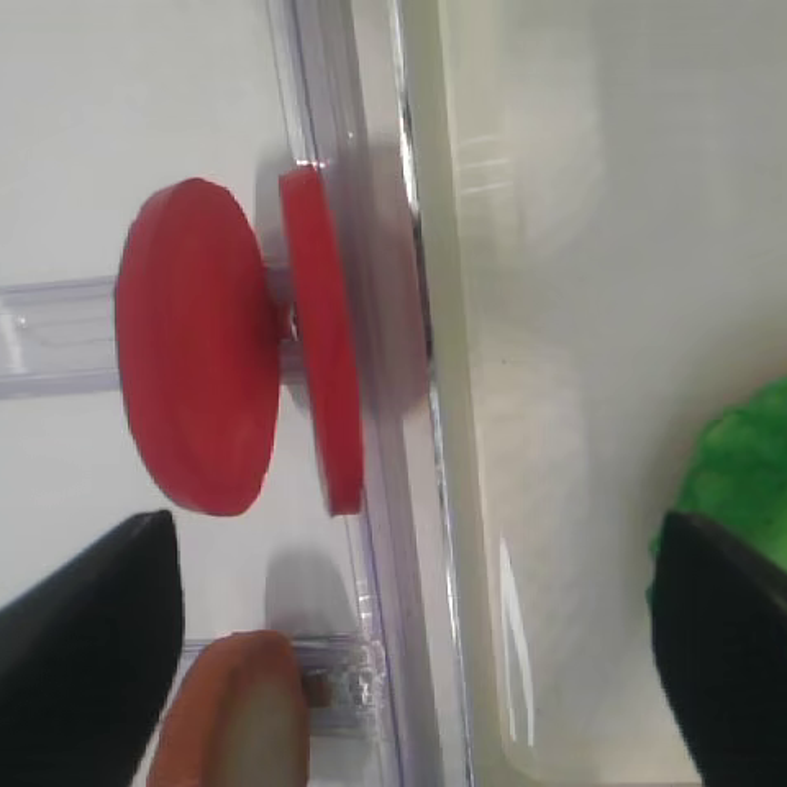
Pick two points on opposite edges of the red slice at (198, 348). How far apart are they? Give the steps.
Actual size ≈ 7.5 cm
Opposite edges: (190, 181), (207, 512)
Apparent size = √((207 − 190)² + (512 − 181)²) = 331 px
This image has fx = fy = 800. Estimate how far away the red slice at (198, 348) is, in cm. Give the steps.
Depth = focal length × actual size / apparent size = 800 × 7.5 / 331 = 18.1 cm
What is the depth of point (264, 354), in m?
0.221
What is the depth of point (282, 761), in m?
0.244
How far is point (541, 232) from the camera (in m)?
0.226
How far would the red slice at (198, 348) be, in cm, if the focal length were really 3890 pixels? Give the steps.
Depth = focal length × actual size / apparent size = 3890 × 7.5 / 331 = 88.1 cm
